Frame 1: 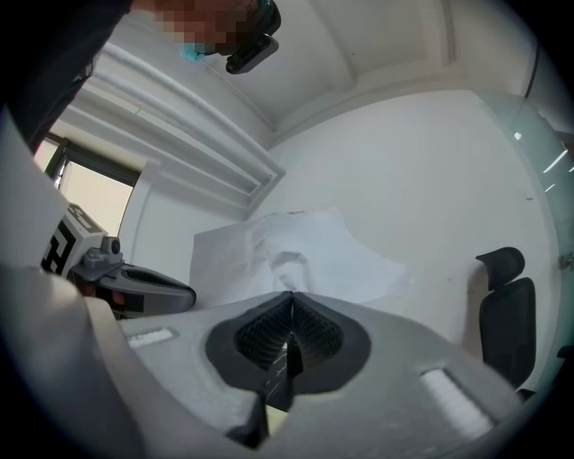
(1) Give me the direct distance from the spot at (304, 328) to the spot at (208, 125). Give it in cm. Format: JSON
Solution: {"estimate_cm": 118.5}
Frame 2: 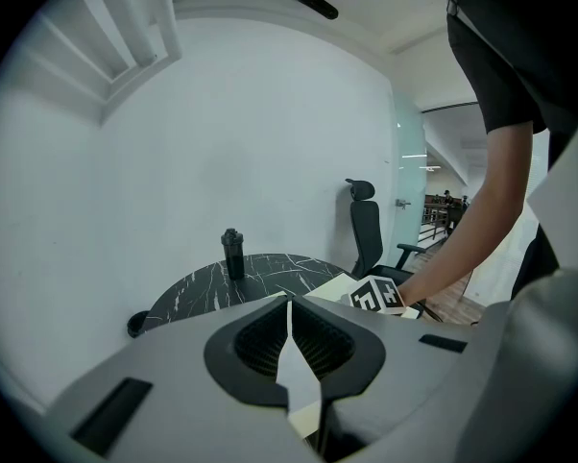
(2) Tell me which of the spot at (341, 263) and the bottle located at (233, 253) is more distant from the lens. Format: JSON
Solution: {"estimate": "spot at (341, 263)"}
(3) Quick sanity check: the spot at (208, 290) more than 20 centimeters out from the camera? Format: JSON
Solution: {"estimate": true}
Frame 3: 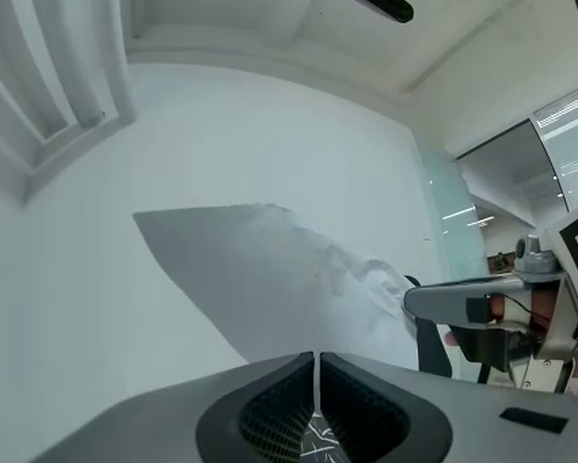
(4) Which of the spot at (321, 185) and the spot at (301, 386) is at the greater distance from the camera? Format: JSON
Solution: {"estimate": "spot at (321, 185)"}
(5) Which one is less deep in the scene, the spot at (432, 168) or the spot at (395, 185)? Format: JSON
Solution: {"estimate": "spot at (395, 185)"}
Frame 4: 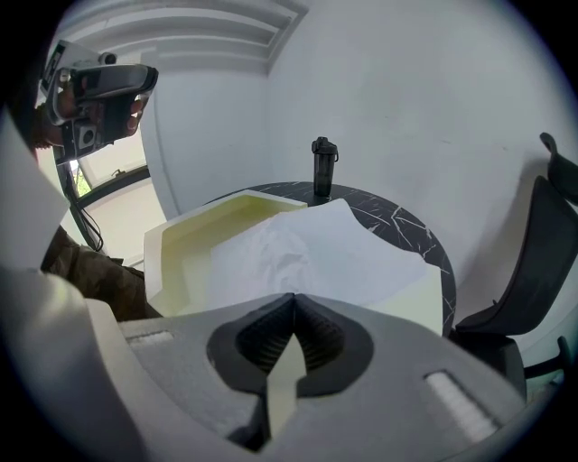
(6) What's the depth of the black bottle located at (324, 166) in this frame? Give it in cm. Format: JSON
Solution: {"estimate_cm": 48.0}
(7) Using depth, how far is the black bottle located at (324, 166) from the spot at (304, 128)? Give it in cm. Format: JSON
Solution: {"estimate_cm": 62.0}
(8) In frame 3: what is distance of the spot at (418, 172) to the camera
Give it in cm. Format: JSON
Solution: {"estimate_cm": 145.1}
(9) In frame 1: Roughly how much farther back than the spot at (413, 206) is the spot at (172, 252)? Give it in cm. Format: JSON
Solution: {"estimate_cm": 28.4}
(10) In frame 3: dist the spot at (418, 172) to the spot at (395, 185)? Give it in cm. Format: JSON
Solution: {"estimate_cm": 38.1}
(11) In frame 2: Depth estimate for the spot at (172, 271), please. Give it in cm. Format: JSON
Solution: {"estimate_cm": 78.9}
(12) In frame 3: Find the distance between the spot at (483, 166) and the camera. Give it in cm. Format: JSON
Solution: {"estimate_cm": 200.1}
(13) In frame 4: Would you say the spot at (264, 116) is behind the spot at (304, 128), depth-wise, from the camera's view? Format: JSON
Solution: {"estimate": true}
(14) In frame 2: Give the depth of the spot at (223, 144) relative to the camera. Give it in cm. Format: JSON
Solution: {"estimate_cm": 73.9}
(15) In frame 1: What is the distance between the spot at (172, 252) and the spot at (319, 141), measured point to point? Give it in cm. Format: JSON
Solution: {"estimate_cm": 160.2}
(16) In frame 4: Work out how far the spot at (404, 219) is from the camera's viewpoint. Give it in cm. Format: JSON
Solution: {"estimate_cm": 37.6}
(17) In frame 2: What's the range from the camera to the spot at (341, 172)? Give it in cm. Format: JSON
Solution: {"estimate_cm": 107.0}
